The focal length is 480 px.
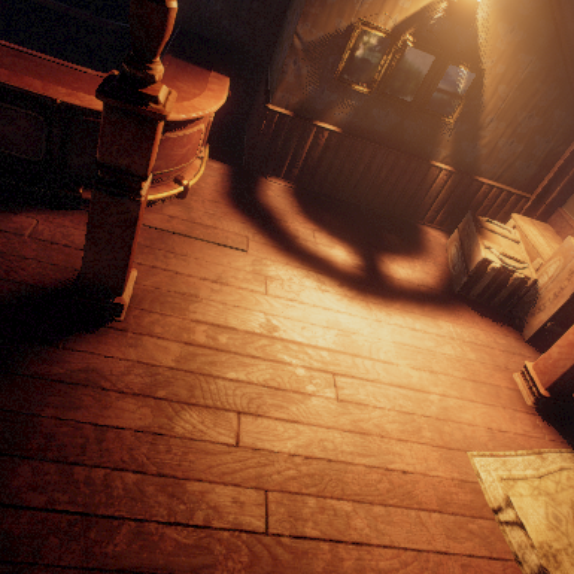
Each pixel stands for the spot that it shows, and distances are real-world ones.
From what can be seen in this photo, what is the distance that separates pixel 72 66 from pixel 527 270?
4.92 meters

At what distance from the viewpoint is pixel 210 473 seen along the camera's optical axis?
115 inches

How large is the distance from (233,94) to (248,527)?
5391mm

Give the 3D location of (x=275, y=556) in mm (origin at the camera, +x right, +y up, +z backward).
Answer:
(-65, -1475, -2729)

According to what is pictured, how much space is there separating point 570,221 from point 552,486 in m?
3.62

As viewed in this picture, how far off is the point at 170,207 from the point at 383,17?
9.52 feet

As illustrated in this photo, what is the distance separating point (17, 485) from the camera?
253cm

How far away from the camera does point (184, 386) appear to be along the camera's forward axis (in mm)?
3289

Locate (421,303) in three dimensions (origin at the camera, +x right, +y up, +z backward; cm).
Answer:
(141, -16, -502)

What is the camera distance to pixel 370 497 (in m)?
3.20

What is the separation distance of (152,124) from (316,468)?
2.36 m

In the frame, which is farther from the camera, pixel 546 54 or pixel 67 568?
pixel 546 54

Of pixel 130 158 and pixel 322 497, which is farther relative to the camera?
pixel 322 497

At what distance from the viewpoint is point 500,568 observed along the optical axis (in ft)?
10.4

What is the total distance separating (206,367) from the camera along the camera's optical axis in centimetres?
347

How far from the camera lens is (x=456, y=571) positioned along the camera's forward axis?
305cm

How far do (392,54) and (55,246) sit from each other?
3842 mm

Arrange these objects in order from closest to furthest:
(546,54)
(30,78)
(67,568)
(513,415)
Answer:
(67,568) < (30,78) < (513,415) < (546,54)

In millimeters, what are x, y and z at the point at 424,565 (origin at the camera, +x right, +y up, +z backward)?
(830, -1675, -2999)

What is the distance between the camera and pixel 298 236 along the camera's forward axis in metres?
5.13

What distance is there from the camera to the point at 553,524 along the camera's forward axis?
3524 mm

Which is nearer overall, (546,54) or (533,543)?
(533,543)

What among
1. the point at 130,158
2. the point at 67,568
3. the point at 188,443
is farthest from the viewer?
the point at 188,443
